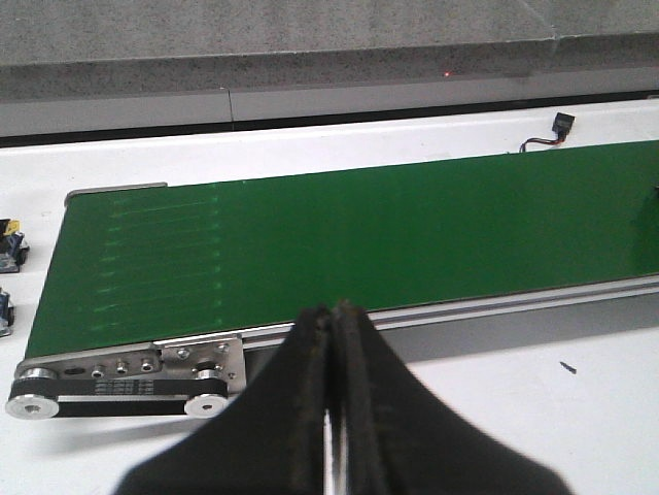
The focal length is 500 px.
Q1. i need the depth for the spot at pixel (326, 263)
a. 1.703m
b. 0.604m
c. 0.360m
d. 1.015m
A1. c.

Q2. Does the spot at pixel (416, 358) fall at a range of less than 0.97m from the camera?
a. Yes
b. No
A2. a.

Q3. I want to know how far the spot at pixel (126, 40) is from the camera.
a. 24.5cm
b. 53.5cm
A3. b.

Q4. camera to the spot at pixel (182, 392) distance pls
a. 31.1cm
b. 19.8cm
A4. a.

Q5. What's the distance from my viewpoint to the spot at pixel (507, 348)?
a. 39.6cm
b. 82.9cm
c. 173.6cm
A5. a.

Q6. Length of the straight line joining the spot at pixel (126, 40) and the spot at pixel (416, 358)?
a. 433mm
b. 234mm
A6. a.

